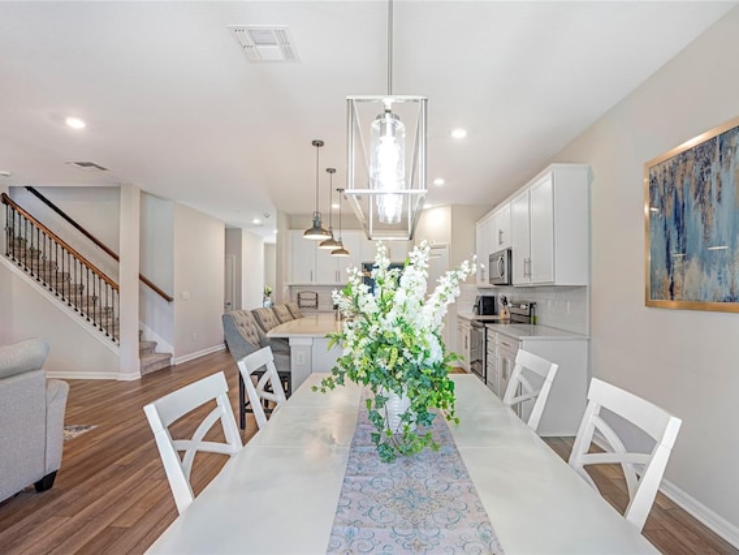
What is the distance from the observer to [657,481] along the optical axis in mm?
1022

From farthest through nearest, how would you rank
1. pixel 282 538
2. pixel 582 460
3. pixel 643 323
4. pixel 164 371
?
pixel 164 371
pixel 643 323
pixel 582 460
pixel 282 538

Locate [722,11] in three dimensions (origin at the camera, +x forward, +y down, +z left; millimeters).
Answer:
(1977, -1294, -1718)

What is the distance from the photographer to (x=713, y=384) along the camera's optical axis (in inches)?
82.3

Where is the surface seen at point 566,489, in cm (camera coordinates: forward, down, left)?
(106, 54, -51)

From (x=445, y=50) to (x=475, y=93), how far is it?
1.92 feet

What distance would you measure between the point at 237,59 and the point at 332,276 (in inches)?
213

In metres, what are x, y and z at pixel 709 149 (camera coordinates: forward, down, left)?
(2.09, -0.66, -1.75)

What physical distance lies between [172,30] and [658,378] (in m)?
3.40

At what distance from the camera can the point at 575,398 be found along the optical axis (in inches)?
137

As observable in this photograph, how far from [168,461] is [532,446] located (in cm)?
109

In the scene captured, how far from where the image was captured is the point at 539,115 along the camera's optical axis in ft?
10.6

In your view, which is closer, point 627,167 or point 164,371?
point 627,167

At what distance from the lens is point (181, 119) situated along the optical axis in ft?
11.1

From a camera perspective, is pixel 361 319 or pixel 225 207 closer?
pixel 361 319

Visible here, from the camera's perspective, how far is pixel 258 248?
11.3 meters

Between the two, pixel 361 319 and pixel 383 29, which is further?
pixel 383 29

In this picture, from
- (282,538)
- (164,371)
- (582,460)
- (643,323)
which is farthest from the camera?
(164,371)

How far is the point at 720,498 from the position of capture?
2.05m

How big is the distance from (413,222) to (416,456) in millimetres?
1263

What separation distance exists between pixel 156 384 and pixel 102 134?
3.17 metres

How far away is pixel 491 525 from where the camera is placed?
91cm

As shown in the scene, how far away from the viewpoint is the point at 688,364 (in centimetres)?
227
